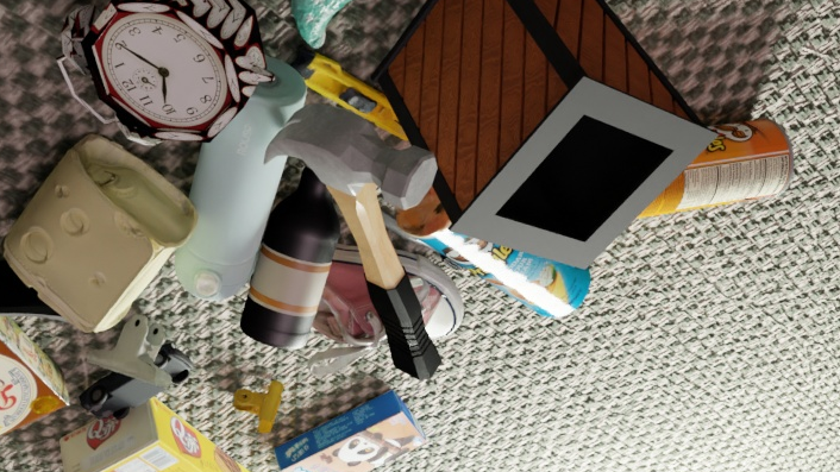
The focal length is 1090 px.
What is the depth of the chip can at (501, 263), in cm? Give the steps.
Edge pixels: (399, 212), (582, 304)
True size across the line of sight ~ 18.4 cm
Size in pixels = sqrt((582 - 399)**2 + (304 - 212)**2) = 205 px
Depth = focal length * true size / size in pixels = 1090 * 18.4 / 205 = 97.8 cm
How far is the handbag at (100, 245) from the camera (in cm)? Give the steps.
Edge pixels: (153, 167), (44, 306)
True size across the line of sight ~ 13.4 cm
Size in pixels = sqrt((153 - 44)**2 + (306 - 167)**2) = 177 px
Depth = focal length * true size / size in pixels = 1090 * 13.4 / 177 = 82.5 cm
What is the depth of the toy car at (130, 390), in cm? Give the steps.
Edge pixels: (84, 409), (185, 354)
True size across the line of sight ~ 10.7 cm
Size in pixels = sqrt((185 - 84)**2 + (409 - 354)**2) = 115 px
Depth = focal length * true size / size in pixels = 1090 * 10.7 / 115 = 101.4 cm
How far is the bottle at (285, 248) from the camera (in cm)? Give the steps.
Edge pixels: (313, 172), (262, 343)
True size across the line of sight ~ 14.6 cm
Size in pixels = sqrt((313 - 262)**2 + (343 - 172)**2) = 178 px
Depth = focal length * true size / size in pixels = 1090 * 14.6 / 178 = 89.4 cm
